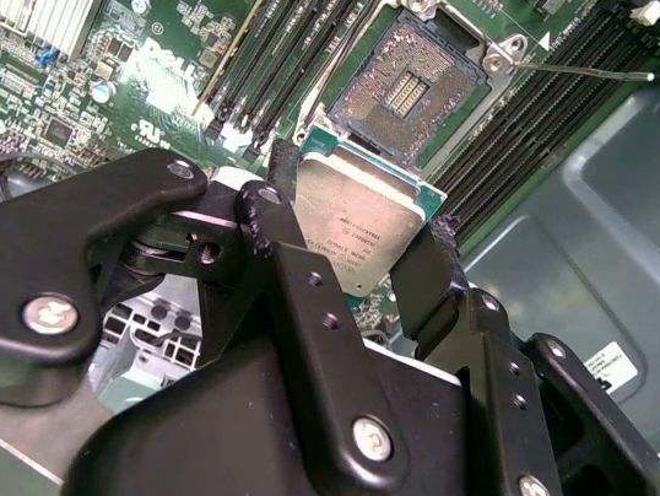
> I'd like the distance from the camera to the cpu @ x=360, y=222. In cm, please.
about 14.6 centimeters
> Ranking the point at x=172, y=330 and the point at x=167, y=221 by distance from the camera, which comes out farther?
the point at x=172, y=330
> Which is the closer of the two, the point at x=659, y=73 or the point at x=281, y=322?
the point at x=281, y=322
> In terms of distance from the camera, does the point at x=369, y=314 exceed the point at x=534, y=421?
yes
